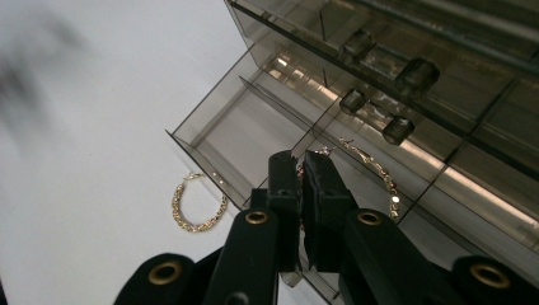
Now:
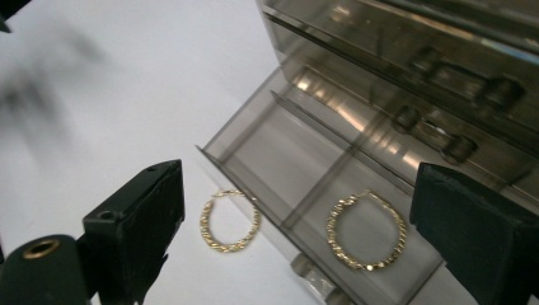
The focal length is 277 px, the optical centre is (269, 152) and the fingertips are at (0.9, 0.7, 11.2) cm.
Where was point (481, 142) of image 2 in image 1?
[417, 123]
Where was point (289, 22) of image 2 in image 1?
[249, 8]
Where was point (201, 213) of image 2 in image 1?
[173, 195]
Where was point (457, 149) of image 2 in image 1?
[395, 129]
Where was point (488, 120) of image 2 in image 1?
[420, 101]
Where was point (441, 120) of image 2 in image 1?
[387, 102]
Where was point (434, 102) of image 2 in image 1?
[374, 84]
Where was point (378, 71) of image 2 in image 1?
[326, 55]
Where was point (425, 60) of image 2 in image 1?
[357, 43]
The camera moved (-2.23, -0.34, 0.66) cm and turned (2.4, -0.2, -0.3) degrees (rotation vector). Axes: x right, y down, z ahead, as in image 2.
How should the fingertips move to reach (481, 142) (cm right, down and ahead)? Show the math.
Same point in image 1: (417, 123)
Lens distortion: small
With the camera's turn undone = (417, 123) rotated by (-2.4, 0.2, 0.3) degrees = (418, 135)
Parallax in x = 418 - 481 = -63 px
Pixels from centre = 418 - 269 = 149 px
Depth = (focal length × move right - pixels from centre × move ahead) / parallax = (277 × (-2.23) - 149 × 0.66) / (-63) = (-617.71 - 98.34) / (-63) = -716.05 / (-63) = 11.4 cm
Right of the camera = (x - centre x) × depth / focal length = (481 - 269) × 11.4 / 277 = 8.7 cm
Down from the camera = (y - centre y) × depth / focal length = (142 - 152) × 11.4 / 277 = -0.4 cm
From the fingertips = (right, down, depth) - fingertips = (8.7, -0.4, 11.4) - (0.9, 0.7, 11.2) = (7.8, -1.1, 0.2) cm
If I closed now, would that point be between the fingertips? no
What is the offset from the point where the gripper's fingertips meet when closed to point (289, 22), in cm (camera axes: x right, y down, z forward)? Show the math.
Same point in image 1: (249, 8)
Lens distortion: small
With the camera's turn undone = (249, 8) rotated by (-2.4, 0.2, 0.3) degrees = (251, 22)
Parallax in x = 251 - 289 = -38 px
Pixels from centre = 251 - 269 = -18 px
Depth = (focal length × move right - pixels from centre × move ahead) / parallax = (277 × (-2.23) - (-18) × 0.66) / (-38) = (-617.71 - (-11.88)) / (-38) = -605.83 / (-38) = 15.9 cm
Right of the camera = (x - centre x) × depth / focal length = (289 - 269) × 15.9 / 277 = 1.1 cm
Down from the camera = (y - centre y) × depth / focal length = (22 - 152) × 15.9 / 277 = -7.5 cm
From the fingertips = (right, down, depth) - fingertips = (1.1, -7.5, 15.9) - (0.9, 0.7, 11.2) = (0.2, -8.2, 4.7) cm
If I closed now, would that point be between the fingertips? no
